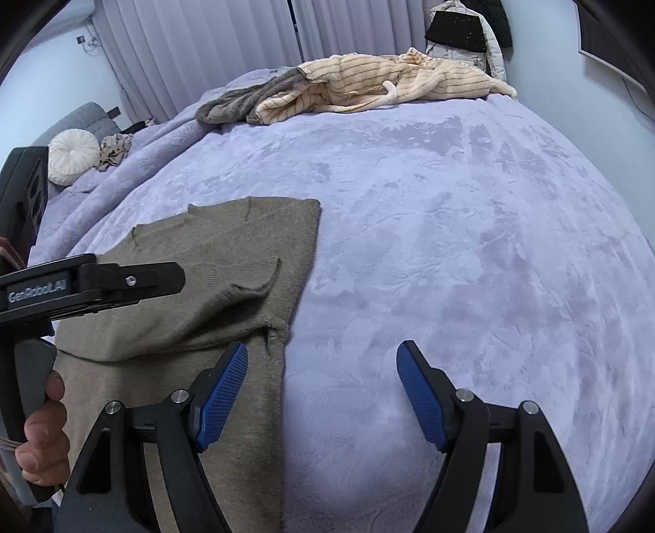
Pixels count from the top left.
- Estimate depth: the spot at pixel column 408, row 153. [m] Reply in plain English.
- The estimated depth of the spot at pixel column 408, row 153 from the camera is 0.287 m.
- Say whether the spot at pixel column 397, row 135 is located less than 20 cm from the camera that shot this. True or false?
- False.
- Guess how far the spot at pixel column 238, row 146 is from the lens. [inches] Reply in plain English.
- The depth of the spot at pixel column 238, row 146 is 16.5 in.
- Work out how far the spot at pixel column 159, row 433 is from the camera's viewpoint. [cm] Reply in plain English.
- The z-distance from the camera to the spot at pixel column 159, row 433 is 5.3 cm.
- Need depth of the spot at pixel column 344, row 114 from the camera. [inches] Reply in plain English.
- In camera coordinates, the spot at pixel column 344, row 114 has a depth of 16.1 in.
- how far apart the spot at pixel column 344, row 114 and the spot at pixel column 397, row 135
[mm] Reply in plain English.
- The spot at pixel column 344, row 114 and the spot at pixel column 397, row 135 sit about 156 mm from each other.
